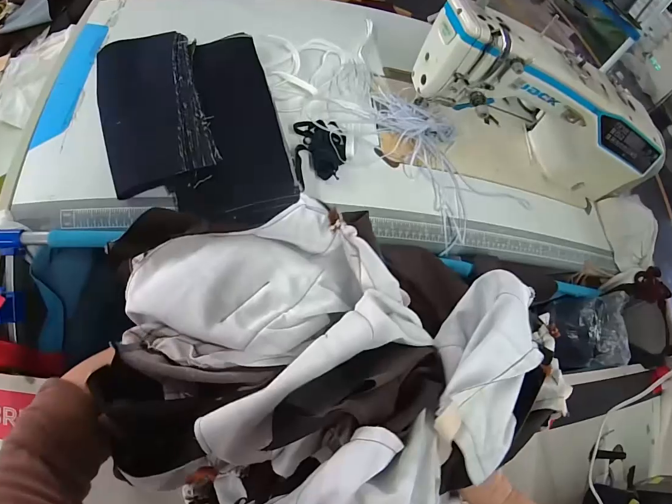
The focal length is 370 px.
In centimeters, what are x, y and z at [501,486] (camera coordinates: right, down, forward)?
(16.6, 20.6, 27.3)

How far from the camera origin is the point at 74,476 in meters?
0.183

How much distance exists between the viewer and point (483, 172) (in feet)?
1.852

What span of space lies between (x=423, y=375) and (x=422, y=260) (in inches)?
7.33

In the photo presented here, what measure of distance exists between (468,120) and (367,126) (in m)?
0.209

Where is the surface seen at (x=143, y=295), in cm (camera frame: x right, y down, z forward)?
(-16.3, 3.4, 28.6)

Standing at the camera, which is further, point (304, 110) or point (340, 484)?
point (304, 110)

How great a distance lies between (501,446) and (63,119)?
639 mm

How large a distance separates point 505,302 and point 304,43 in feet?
1.731

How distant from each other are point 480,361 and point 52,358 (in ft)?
1.780

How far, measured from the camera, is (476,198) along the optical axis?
0.539 m

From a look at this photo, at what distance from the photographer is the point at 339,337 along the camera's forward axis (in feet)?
0.804

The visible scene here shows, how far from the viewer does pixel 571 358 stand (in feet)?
1.910

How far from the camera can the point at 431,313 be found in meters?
0.343

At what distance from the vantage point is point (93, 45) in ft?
1.557

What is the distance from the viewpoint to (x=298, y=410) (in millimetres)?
226

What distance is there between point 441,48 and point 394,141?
164mm

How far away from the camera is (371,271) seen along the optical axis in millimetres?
296

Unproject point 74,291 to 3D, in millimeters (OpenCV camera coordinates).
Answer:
(-390, 48, 460)
